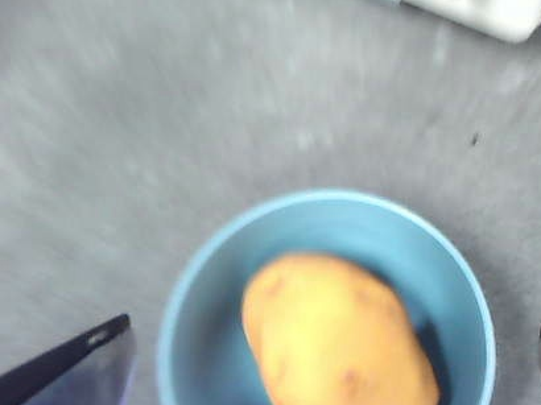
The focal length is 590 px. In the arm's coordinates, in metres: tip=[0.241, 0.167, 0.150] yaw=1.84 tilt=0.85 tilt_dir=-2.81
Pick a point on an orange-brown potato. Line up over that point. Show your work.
Orange-brown potato: at (341, 363)
Spot straight below the gripper: (351, 401)
Gap right in the image ≈ -0.004 m
Gap up in the image ≈ 0.012 m
Image right, in the arm's axes = (cos(yaw), sin(yaw)) = (cos(1.84), sin(1.84)) = (-0.266, 0.964)
Image up, in the arm's axes = (-sin(yaw), cos(yaw)) = (-0.964, -0.266)
Move = gap right × image right + gap up × image up = -0.004 × (-0.266, 0.964) + 0.012 × (-0.964, -0.266) = (-0.011, -0.007) m
Goal = tip + move = (0.241, 0.167) + (-0.011, -0.007) = (0.230, 0.160) m
Length of the move = √((-0.011)² + (-0.007)²) = 0.013 m
Lined up already (within 0.02 m)? 0.013 < 0.02, so yes
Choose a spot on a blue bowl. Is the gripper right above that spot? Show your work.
Blue bowl: at (202, 356)
Spot straight below the gripper: (351, 401)
Gap right in the image ≈ -0.060 m
Gap up in the image ≈ 0.020 m
Image right, in the arm's axes = (cos(yaw), sin(yaw)) = (cos(1.84), sin(1.84)) = (-0.266, 0.964)
Image up, in the arm's axes = (-sin(yaw), cos(yaw)) = (-0.964, -0.266)
Move = gap right × image right + gap up × image up = -0.060 × (-0.266, 0.964) + 0.020 × (-0.964, -0.266) = (-0.003, -0.063) m
Goal = tip + move = (0.241, 0.167) + (-0.003, -0.063) = (0.238, 0.104) m
Length of the move = √((-0.003)² + (-0.063)²) = 0.063 m
Lined up (within 0.02 m)? 0.063 ≥ 0.02, so no
